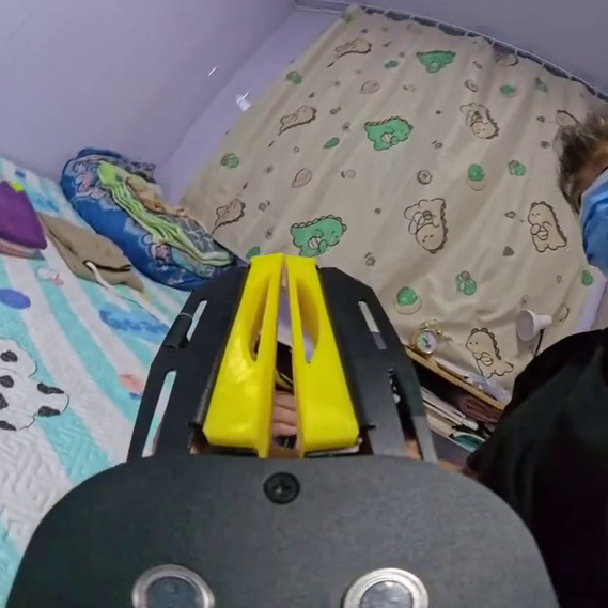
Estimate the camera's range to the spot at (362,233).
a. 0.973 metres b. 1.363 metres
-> b
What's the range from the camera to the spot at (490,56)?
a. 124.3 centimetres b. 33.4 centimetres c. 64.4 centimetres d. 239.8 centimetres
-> a
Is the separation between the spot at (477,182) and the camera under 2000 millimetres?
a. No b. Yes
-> b
